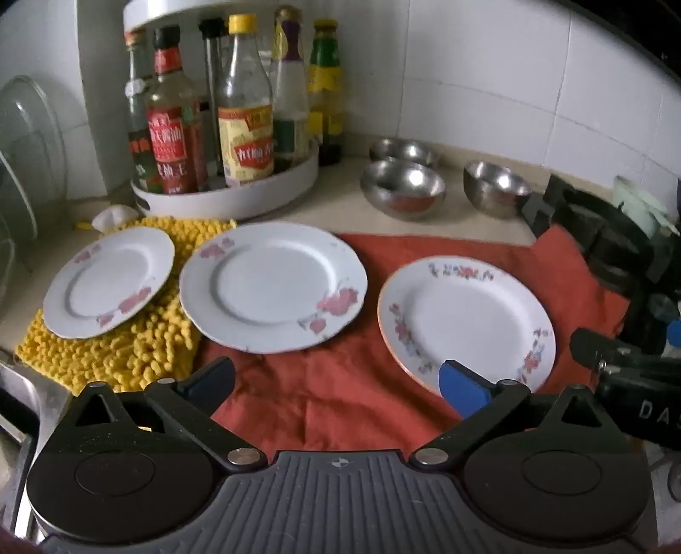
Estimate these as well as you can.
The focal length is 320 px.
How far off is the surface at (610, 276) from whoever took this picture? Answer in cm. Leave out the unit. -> 33.1
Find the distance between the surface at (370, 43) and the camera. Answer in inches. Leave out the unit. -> 17.1
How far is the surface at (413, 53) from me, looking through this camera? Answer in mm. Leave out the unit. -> 437
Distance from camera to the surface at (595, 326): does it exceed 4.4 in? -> Yes
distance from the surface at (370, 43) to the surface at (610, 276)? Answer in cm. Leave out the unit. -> 53.7
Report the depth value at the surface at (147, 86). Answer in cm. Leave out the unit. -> 27.1
